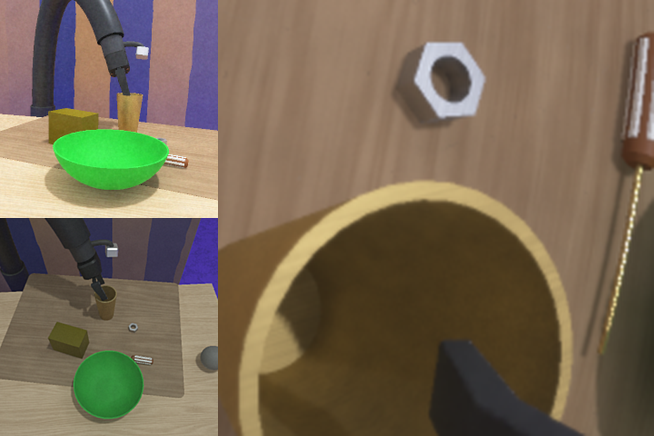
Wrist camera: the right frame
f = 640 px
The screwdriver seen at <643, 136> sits 0.270 meters from the camera.
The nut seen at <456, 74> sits 0.230 meters from the camera.
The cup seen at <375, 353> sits 0.172 meters from the camera.
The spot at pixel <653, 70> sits 0.275 meters from the camera.
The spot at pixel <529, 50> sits 0.257 meters from the camera.
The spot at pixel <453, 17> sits 0.238 meters from the camera.
